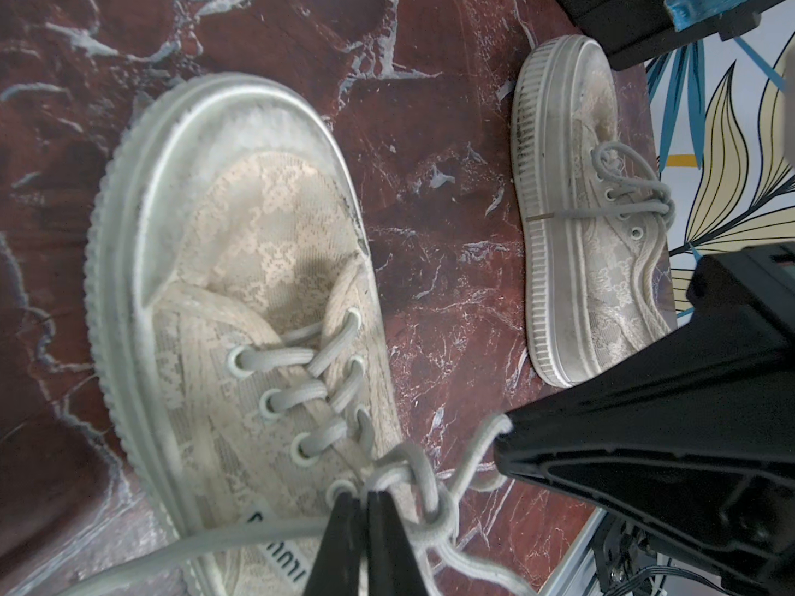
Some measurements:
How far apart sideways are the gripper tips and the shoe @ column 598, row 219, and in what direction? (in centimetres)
16.5 right
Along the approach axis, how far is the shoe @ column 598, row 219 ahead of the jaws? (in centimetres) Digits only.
18.9
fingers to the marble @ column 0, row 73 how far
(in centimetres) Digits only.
16.5
